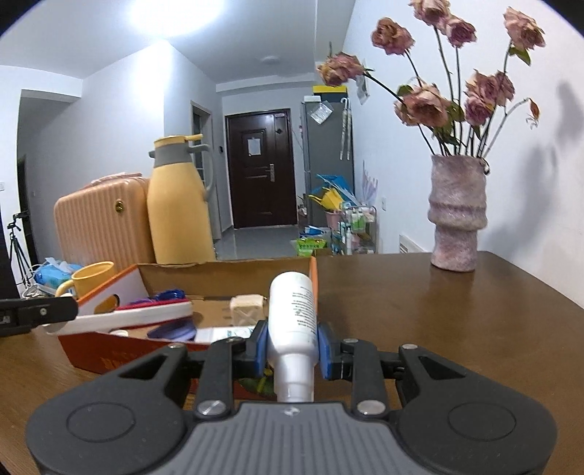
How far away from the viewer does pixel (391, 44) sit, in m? Estimated at 0.319 meters.
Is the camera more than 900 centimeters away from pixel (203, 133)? No
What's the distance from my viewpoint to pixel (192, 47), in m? 2.399 meters.
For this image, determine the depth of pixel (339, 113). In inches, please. Its depth is about 106.2 inches.
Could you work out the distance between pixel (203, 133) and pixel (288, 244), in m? Roughly 2.239 meters in a straight line.
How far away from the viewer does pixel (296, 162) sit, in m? Pixel (296, 162) sits about 4.466 meters away.
